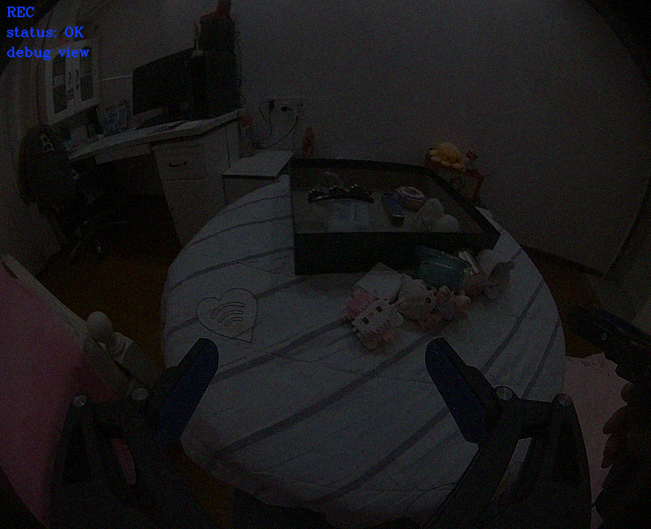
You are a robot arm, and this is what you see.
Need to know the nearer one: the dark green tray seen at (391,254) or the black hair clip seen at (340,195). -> The dark green tray.
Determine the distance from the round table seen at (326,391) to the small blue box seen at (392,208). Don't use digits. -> Eleven inches.
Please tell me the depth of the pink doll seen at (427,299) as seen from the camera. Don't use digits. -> Nine inches.
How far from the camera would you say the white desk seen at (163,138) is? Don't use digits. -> Thirty-four inches.
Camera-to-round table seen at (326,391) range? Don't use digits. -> Seven inches.
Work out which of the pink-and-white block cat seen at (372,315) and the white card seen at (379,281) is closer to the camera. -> The pink-and-white block cat.
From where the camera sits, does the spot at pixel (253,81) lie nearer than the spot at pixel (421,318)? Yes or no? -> No.
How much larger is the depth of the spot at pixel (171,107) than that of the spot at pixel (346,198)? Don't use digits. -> Thirty-one inches.
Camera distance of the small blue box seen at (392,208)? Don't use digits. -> Fourteen inches.
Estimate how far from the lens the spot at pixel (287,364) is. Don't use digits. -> Eight inches.
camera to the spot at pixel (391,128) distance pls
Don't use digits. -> Forty-eight inches.
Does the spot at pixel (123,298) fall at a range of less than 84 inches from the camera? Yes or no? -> Yes.
